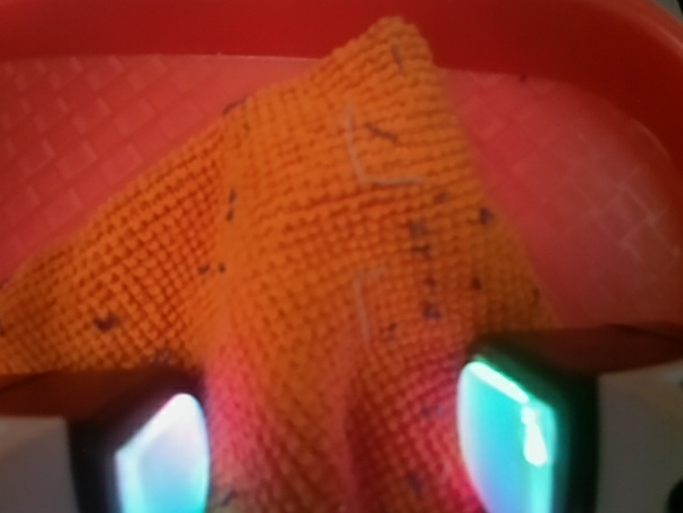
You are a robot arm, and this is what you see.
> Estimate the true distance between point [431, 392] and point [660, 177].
Close to 6.3cm.
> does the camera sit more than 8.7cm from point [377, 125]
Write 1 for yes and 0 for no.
0
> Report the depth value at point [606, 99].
The depth is 7.5cm.
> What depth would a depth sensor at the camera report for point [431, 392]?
The camera is 6.5cm from point [431, 392].
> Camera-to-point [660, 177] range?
Somewhere near 7.2cm.
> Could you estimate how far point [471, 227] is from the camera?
6.8cm or so.
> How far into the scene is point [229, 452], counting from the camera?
Around 6.3cm.
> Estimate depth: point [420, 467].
Estimated at 6.3cm.
